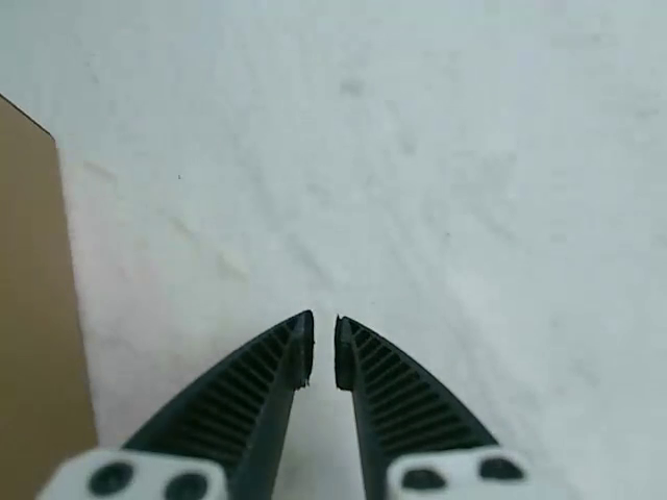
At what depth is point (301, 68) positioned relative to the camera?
240 millimetres

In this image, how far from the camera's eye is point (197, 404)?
0.095 meters

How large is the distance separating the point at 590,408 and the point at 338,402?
10.3cm

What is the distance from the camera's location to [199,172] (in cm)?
22.9

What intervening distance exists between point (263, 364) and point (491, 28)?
8.46 inches

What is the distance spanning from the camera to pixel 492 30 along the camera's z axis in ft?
0.794

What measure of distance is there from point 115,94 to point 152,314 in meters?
0.118

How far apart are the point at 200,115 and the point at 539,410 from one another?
0.206m

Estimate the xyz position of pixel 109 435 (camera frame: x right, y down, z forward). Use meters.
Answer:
(-0.099, 0.079, 0.201)

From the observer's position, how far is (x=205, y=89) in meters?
0.239

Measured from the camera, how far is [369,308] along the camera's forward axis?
0.208 m

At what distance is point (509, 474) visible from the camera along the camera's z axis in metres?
0.076

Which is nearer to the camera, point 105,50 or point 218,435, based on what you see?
point 218,435

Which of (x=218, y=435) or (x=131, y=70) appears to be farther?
(x=131, y=70)

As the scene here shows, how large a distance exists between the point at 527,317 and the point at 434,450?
0.434ft

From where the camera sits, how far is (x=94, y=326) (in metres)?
0.213

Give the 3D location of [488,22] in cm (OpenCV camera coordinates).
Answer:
(7.5, -11.8, 24.3)

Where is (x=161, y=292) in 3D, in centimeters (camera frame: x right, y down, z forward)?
(-8.3, 1.9, 21.6)

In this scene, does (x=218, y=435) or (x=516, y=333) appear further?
(x=516, y=333)

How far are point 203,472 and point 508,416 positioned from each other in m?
0.154

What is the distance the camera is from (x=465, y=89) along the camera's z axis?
0.770ft
